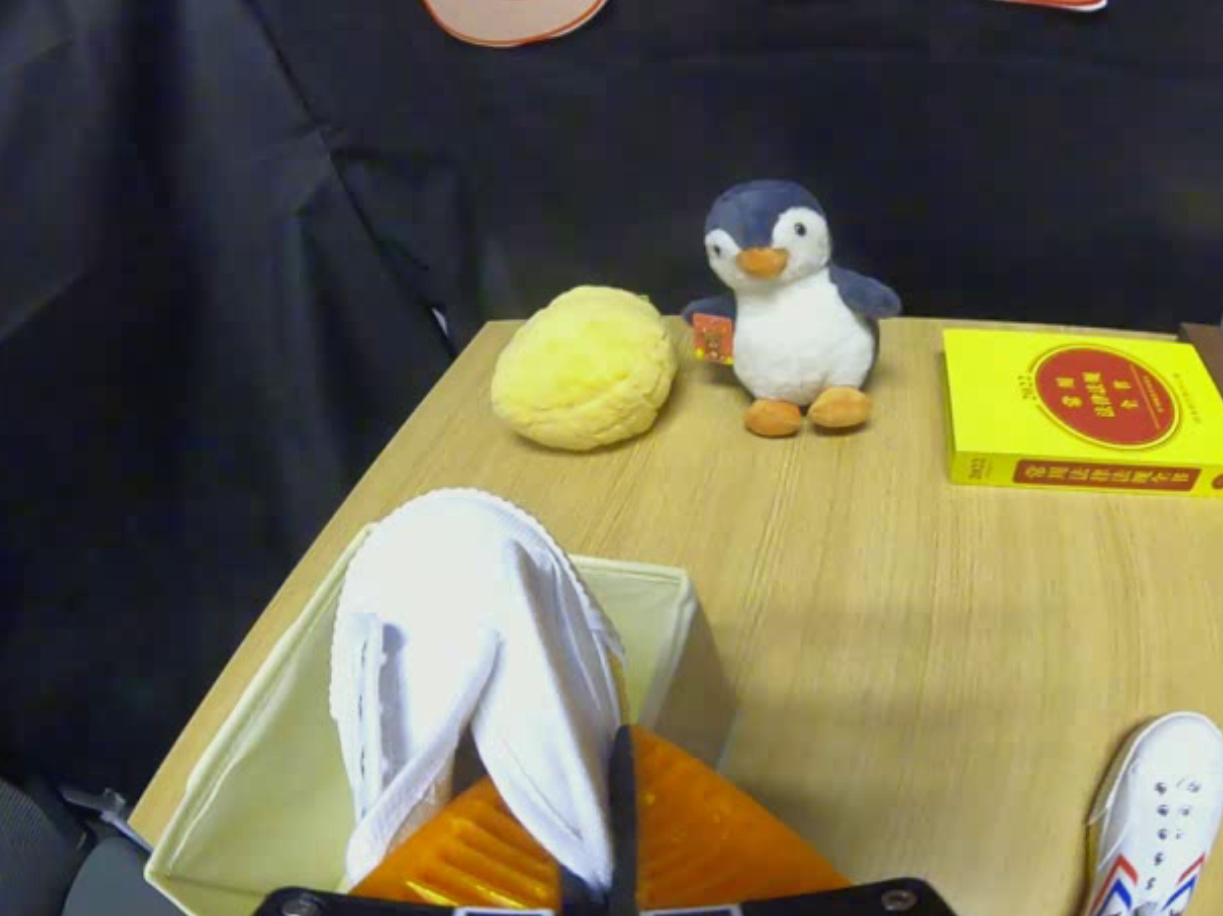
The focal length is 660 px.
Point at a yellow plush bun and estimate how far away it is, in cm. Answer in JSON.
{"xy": [587, 360], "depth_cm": 51.8}
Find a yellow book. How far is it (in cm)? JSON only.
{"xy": [1090, 411], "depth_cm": 40.5}
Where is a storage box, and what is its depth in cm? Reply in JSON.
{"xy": [263, 815], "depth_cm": 25.4}
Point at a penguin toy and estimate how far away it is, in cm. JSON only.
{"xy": [803, 306], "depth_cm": 47.6}
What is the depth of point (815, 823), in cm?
29.4
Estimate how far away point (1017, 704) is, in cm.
30.6
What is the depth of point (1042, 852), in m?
0.23
